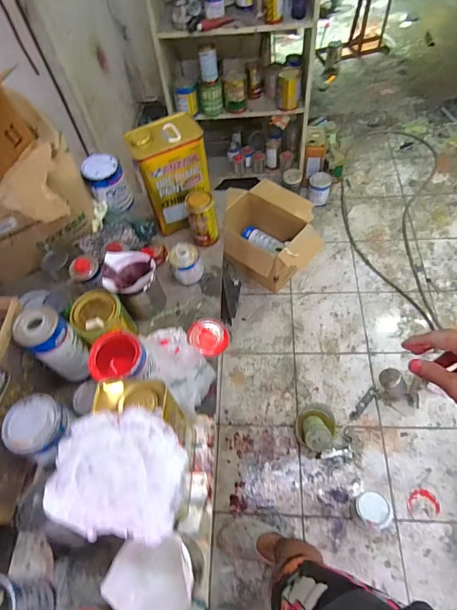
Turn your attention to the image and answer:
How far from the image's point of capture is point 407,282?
174.6 centimetres

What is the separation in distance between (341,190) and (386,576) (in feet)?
5.874

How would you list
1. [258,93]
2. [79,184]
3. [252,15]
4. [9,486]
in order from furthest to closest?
1. [258,93]
2. [252,15]
3. [79,184]
4. [9,486]

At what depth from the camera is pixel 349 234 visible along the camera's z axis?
1.959 metres

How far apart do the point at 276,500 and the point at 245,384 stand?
44.7 cm

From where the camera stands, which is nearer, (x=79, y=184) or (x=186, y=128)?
(x=186, y=128)

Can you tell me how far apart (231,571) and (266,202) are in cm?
144.8

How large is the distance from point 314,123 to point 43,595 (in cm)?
244.2

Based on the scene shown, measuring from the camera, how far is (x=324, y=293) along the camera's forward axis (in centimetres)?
176.6

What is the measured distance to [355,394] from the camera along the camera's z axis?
4.876 feet

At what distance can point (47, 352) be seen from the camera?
70.2 cm

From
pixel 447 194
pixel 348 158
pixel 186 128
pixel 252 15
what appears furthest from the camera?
pixel 348 158

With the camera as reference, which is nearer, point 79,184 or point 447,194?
point 79,184

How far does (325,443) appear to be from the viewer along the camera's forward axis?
128.2cm

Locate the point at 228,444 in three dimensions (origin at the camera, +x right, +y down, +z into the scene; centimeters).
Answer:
(0.1, 53.8, 141.6)

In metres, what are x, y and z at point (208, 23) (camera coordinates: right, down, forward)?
(-0.081, -1.112, 1.533)

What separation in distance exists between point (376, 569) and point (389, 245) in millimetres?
1390

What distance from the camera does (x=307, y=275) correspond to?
1.859 meters

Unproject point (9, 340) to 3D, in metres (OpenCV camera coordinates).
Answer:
(-0.402, 0.065, 0.681)

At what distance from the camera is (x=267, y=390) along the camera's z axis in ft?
4.982

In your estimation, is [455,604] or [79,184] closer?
[79,184]

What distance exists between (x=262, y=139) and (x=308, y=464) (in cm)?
170.4
